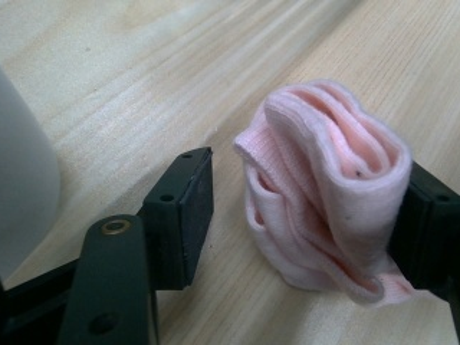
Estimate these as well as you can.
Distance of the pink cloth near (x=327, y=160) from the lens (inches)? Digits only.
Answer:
2.9
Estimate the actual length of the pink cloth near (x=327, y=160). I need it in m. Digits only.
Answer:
0.069
